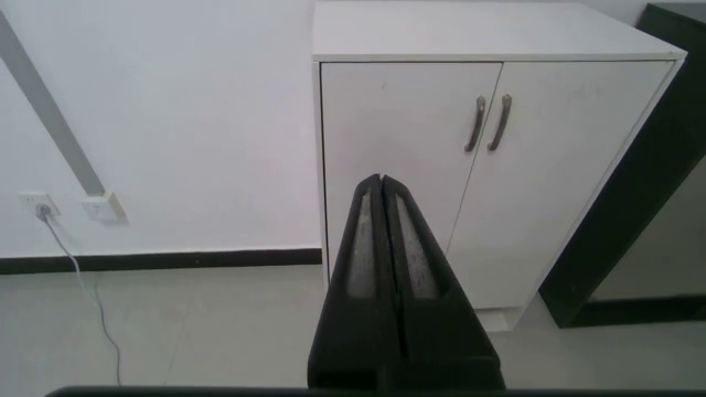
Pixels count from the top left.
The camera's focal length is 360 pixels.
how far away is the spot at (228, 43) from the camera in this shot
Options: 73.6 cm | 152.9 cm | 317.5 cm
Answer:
73.6 cm
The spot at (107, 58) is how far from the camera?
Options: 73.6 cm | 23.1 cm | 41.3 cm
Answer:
73.6 cm
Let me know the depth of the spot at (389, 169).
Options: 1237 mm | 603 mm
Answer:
603 mm
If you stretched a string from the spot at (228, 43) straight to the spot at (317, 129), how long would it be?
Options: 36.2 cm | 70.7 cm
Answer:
36.2 cm
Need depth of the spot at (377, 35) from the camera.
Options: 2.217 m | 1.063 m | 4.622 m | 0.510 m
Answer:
0.510 m
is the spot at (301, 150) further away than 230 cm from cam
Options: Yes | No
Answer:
No
